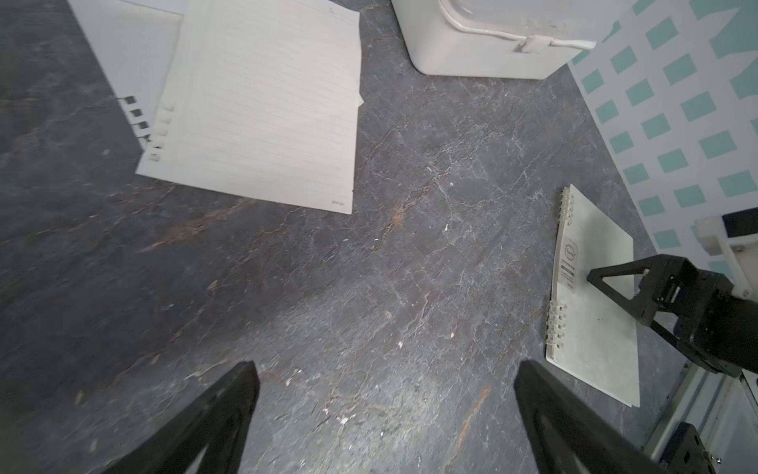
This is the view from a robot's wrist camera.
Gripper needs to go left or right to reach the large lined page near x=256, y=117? left
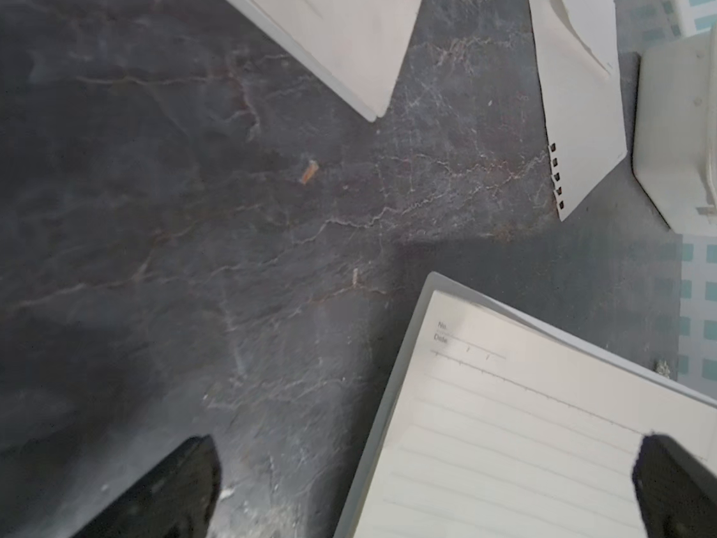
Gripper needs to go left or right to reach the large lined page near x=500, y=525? right
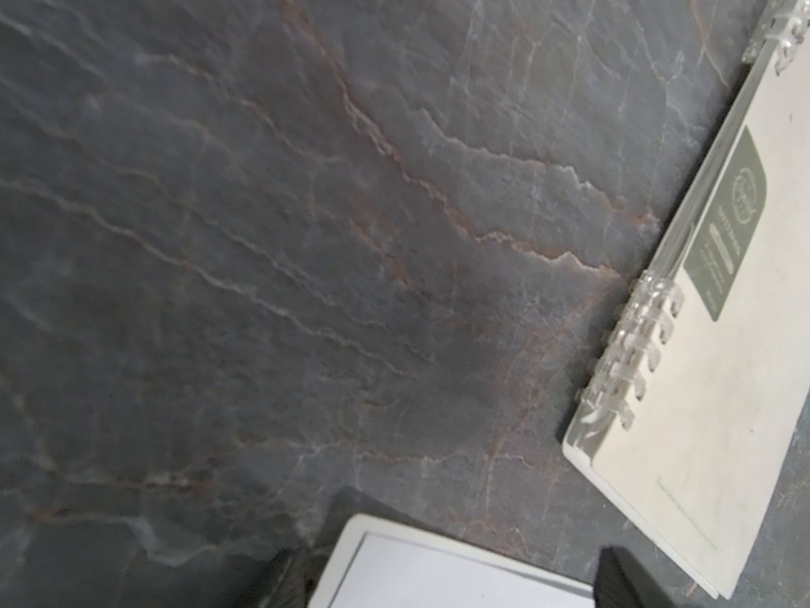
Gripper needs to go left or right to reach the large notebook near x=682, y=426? right
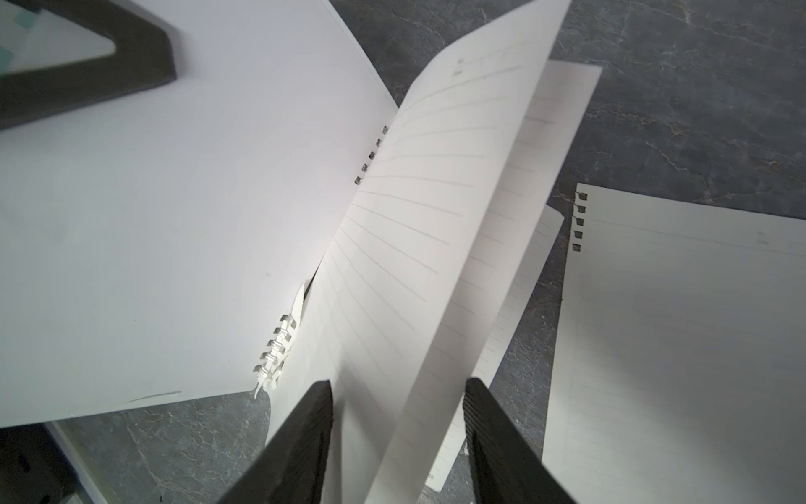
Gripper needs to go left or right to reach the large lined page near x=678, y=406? right
